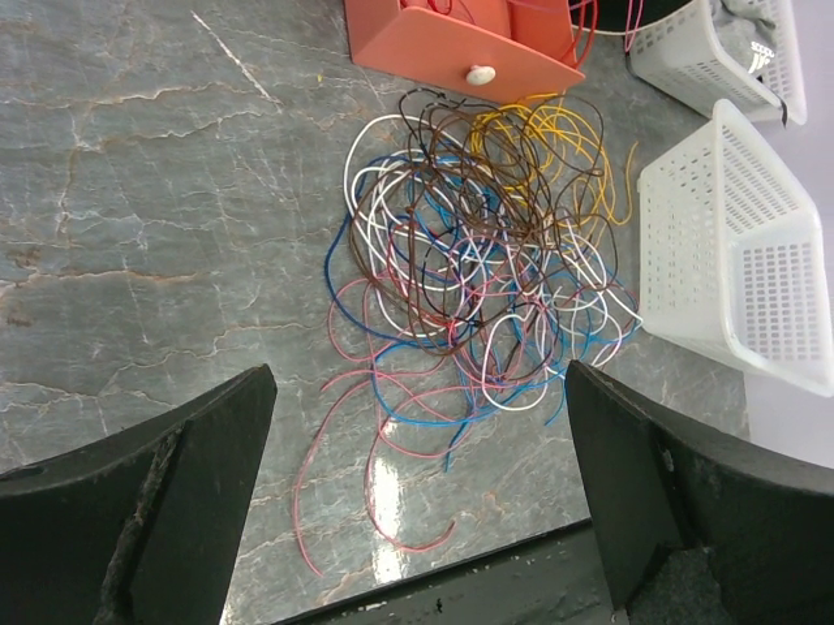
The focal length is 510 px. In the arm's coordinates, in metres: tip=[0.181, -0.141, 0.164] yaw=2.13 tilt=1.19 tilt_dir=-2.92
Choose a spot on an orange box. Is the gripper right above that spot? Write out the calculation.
Orange box: pixel (395, 46)
Spot straight below the gripper: (232, 392)
Offset right in the picture ≈ 0.078 m
Offset up in the picture ≈ 0.224 m
Picture right, in the arm's axes = (cos(yaw), sin(yaw)) = (cos(2.13), sin(2.13)) = (-0.531, 0.848)
Picture up, in the arm's axes = (-sin(yaw), cos(yaw)) = (-0.848, -0.531)
Move = offset right · picture right + offset up · picture up = 0.078 · (-0.531, 0.848) + 0.224 · (-0.848, -0.531) = (-0.231, -0.053) m
New position = tip + move = (0.181, -0.141) + (-0.231, -0.053) = (-0.050, -0.194) m
Distance to move = √((-0.231)² + (-0.053)²) = 0.237 m
Lined up (within 0.02 m)? 0.237 ≥ 0.02, so no
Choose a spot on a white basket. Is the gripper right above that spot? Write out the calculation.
White basket: pixel (696, 233)
Spot straight below the gripper: (232, 392)
Offset right in the picture ≈ 0.400 m
Offset up in the picture ≈ 0.154 m
Picture right, in the arm's axes = (cos(yaw), sin(yaw)) = (cos(2.13), sin(2.13)) = (-0.531, 0.848)
Picture up, in the arm's axes = (-sin(yaw), cos(yaw)) = (-0.848, -0.531)
Move = offset right · picture right + offset up · picture up = 0.400 · (-0.531, 0.848) + 0.154 · (-0.848, -0.531) = (-0.343, 0.257) m
New position = tip + move = (0.181, -0.141) + (-0.343, 0.257) = (-0.162, 0.116) m
Distance to move = √((-0.343)² + 0.257²) = 0.429 m
Lined up (within 0.02 m)? 0.429 ≥ 0.02, so no
